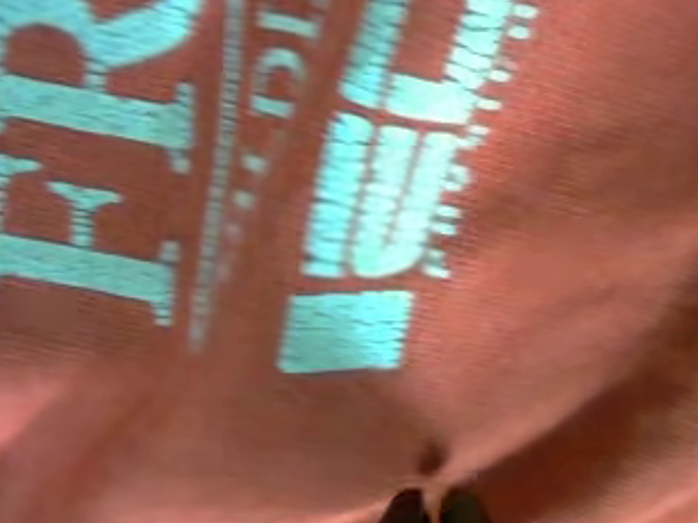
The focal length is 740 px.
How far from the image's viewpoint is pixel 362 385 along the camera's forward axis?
0.096 meters

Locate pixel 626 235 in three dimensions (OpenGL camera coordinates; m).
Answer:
(0.034, 0.003, -0.088)

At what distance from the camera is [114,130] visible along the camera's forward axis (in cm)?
8.6

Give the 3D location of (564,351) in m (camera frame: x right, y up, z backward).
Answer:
(0.029, -0.012, -0.096)

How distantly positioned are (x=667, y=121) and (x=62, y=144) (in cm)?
6.8

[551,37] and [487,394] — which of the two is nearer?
[551,37]

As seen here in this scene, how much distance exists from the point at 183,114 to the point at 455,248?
0.034 metres

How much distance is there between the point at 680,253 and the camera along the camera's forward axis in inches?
3.47

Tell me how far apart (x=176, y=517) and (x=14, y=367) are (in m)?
0.029

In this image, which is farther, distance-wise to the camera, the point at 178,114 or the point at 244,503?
the point at 244,503

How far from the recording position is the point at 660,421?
9.7 centimetres

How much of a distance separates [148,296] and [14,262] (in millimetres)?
16

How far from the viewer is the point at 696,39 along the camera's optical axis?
0.077m

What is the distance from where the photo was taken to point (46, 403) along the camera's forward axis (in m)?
0.102

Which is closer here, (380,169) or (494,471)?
(380,169)

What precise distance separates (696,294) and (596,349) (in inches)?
0.58

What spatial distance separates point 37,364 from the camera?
99 mm

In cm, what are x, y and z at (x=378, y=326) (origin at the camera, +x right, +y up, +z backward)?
(0.4, -0.8, -9.2)

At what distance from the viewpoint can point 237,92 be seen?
0.271 ft

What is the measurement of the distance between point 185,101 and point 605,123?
0.047 m

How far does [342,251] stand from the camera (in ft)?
0.290
